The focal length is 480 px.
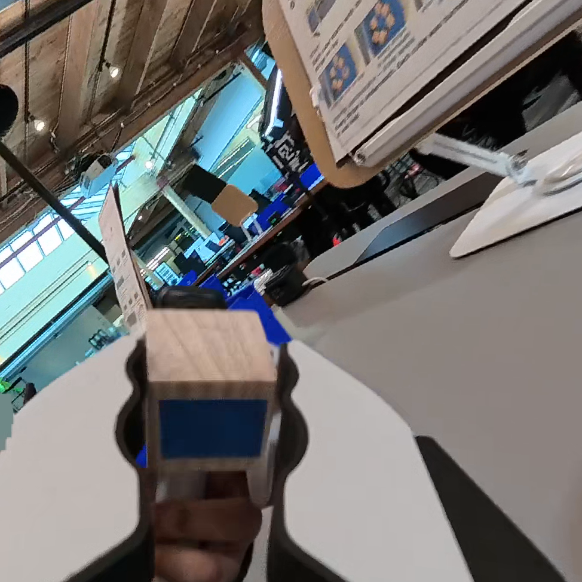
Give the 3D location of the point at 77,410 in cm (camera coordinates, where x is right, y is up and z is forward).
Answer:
(-4.4, -2.5, 9.0)

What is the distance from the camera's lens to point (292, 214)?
2698 mm

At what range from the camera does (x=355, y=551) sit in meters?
0.068

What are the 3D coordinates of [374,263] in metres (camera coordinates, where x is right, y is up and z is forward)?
(0.109, 0.028, 0.732)

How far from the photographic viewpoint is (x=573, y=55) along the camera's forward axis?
6.584 ft

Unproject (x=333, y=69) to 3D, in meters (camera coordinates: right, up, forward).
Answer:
(0.030, 0.197, 0.501)

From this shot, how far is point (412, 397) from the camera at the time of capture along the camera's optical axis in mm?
361

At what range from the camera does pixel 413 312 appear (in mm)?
491

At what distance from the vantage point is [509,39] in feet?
1.210

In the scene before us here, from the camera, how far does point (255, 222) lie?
10.687 ft

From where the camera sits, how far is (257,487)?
18.3 cm

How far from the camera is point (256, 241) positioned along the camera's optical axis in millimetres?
3094
